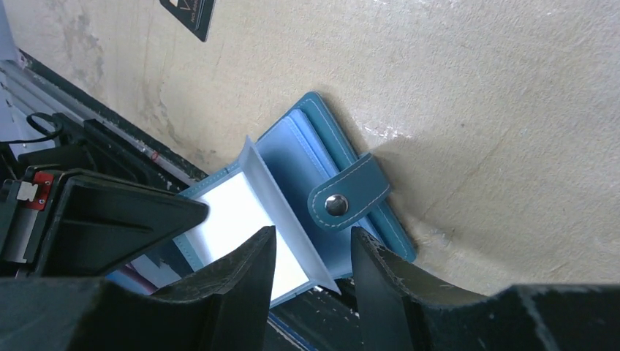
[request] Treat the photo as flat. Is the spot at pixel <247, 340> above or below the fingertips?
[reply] In the photo, the spot at pixel <247, 340> is below the fingertips.
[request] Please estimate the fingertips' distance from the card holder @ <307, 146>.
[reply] It's 4.8 centimeters.
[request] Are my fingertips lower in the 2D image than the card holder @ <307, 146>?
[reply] Yes.
